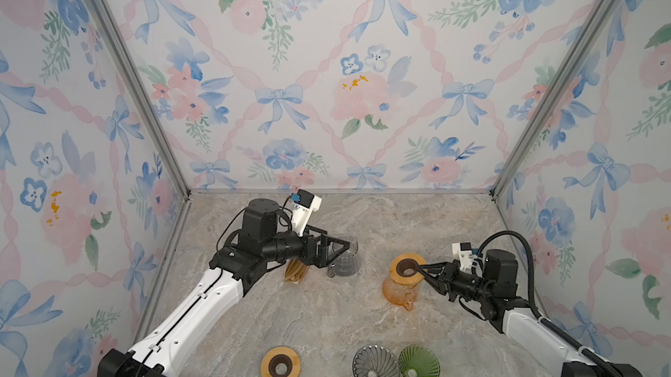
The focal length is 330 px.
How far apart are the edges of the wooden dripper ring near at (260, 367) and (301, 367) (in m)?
0.103
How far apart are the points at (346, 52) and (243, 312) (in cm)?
78.8
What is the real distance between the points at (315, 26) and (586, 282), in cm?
96.7
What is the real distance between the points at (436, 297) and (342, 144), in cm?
58.8
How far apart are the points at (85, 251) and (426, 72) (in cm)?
100.0
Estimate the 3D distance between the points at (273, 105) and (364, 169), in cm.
40.8
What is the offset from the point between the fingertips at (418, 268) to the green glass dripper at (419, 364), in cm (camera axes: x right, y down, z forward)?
-0.7, 23.9, -3.0
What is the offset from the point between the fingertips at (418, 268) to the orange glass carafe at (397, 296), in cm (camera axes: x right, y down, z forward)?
-2.9, 9.8, 11.7
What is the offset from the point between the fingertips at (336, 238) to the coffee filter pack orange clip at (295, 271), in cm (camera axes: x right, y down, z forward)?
-11.2, 10.7, 22.9
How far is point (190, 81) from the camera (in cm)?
94.8
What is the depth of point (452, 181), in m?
1.266
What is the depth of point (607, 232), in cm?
79.2
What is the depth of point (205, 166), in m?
1.202
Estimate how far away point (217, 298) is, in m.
0.509
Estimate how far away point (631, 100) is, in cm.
82.1
